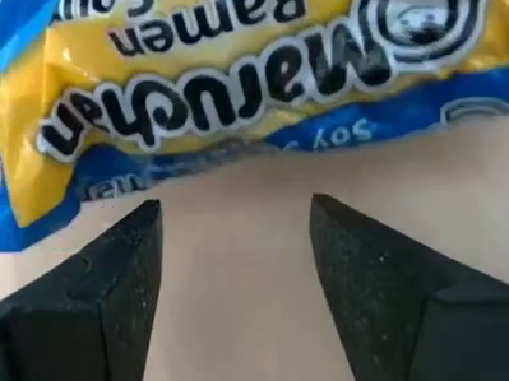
- In camera terms, does the TCP go up or down to point at the packet seen at [259, 43]? Tell me briefly.
- The gripper should go up.
- What distance separates the packet seen at [259, 43] from the camera? A rough figure will do. Tell me briefly.
- Maybe 8 cm.
